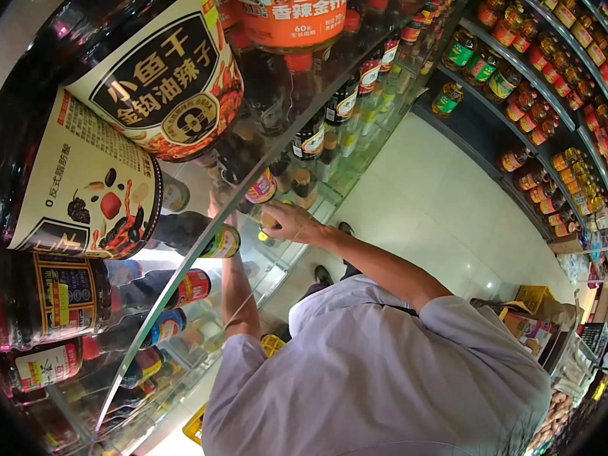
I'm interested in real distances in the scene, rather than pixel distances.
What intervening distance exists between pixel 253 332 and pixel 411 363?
288mm

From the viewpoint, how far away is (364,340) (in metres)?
0.316

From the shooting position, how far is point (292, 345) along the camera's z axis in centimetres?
39.9

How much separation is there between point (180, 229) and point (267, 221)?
0.731 ft

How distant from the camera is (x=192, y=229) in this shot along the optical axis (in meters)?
0.289

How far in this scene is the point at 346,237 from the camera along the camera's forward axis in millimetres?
441

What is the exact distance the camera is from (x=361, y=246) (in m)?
0.424

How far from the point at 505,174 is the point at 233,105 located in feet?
6.327

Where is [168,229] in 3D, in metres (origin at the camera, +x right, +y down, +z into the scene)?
(-0.184, 0.006, 0.280)

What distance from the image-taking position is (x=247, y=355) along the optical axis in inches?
13.11

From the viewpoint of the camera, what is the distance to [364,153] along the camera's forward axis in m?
1.013

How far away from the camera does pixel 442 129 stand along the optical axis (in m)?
1.363

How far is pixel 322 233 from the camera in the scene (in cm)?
46.5

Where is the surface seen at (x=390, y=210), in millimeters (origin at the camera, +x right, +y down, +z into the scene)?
(535, -104, 1381)

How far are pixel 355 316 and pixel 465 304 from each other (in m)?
0.189

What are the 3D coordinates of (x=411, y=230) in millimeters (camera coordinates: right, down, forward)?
(665, 25, 1344)
